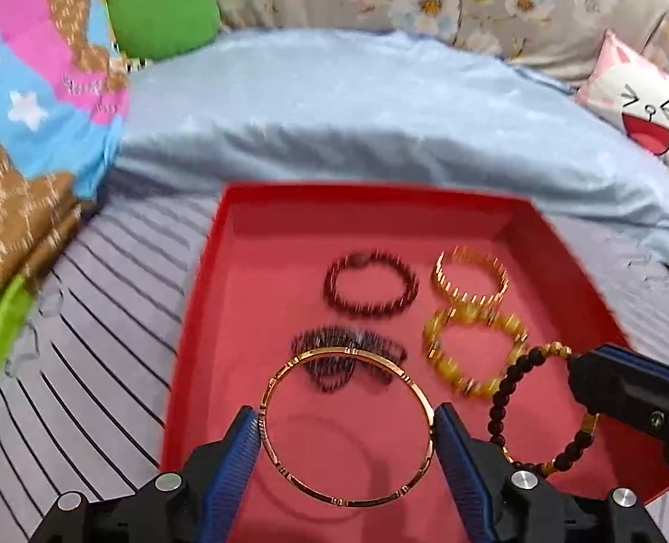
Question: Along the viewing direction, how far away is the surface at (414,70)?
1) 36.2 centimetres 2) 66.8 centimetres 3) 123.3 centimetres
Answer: 2) 66.8 centimetres

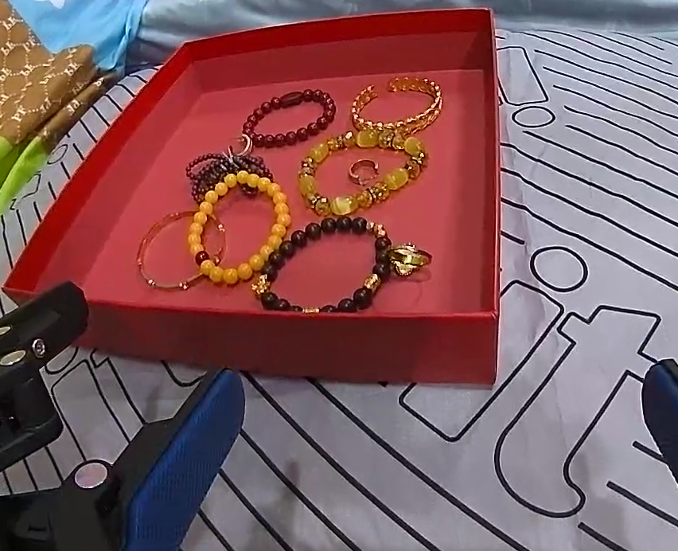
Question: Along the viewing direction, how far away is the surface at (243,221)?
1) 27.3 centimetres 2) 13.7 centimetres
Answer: 1) 27.3 centimetres

